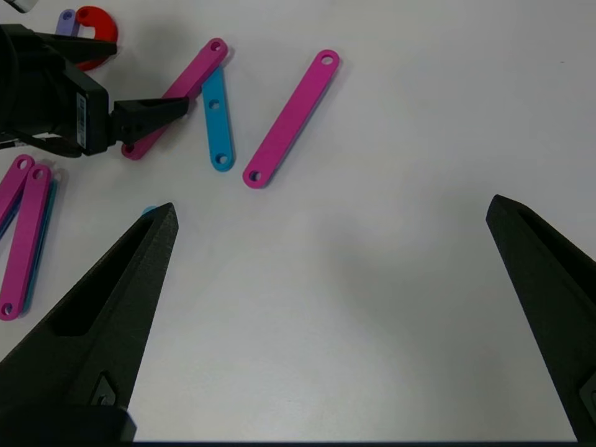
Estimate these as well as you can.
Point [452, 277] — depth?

Approx. 27.9 centimetres.

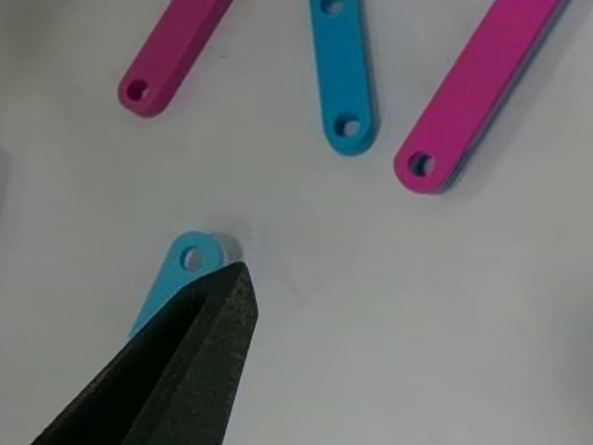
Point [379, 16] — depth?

Approx. 33.2 centimetres.

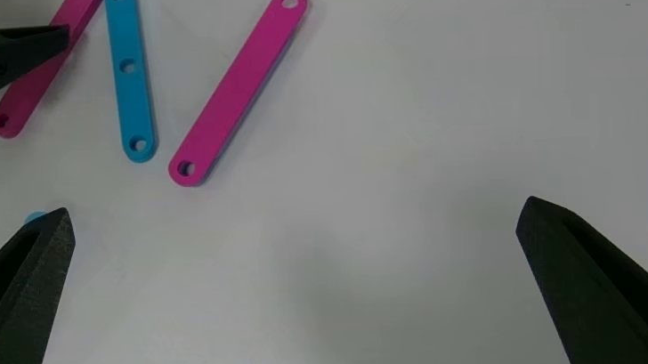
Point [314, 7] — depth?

Approx. 35.0 centimetres.

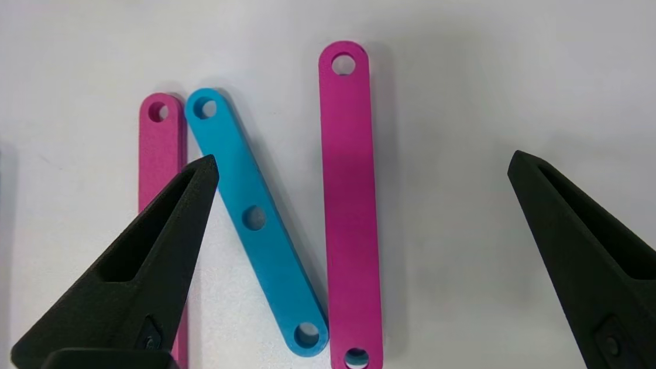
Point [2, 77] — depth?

Approx. 18.0 centimetres.

